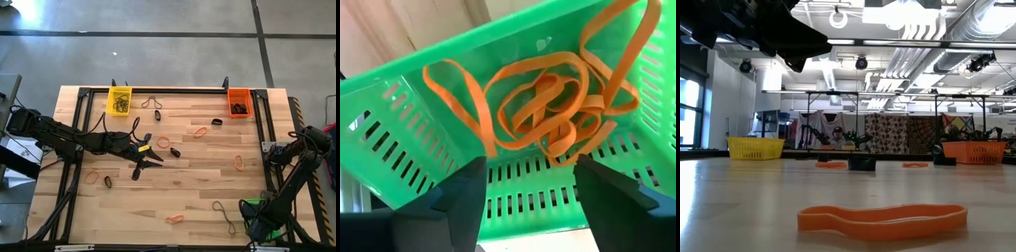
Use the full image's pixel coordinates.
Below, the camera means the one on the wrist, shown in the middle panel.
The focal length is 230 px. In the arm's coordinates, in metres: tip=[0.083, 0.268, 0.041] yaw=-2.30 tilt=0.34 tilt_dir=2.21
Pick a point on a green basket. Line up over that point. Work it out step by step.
Green basket: pixel (519, 187)
Going straight down, the gripper lands at: (534, 127)
Offset right in the picture: about -0.007 m
Offset up in the picture: about -0.043 m
Picture right, in the arm's axes = (cos(yaw), sin(yaw)) = (cos(-2.30), sin(-2.30)) = (-0.666, -0.746)
Picture up, in the arm's axes = (-sin(yaw), cos(yaw)) = (0.746, -0.666)
Move = offset right * picture right + offset up * picture up = -0.007 * (-0.666, -0.746) + (-0.043) * (0.746, -0.666) = (-0.027, 0.034) m
New position = tip + move = (0.083, 0.268) + (-0.027, 0.034) = (0.056, 0.302) m
Length of the move = sqrt((-0.027)^2 + 0.034^2) = 0.043 m
Lined up to begin with (within 0.02 m)? 0.043 >= 0.02, so no
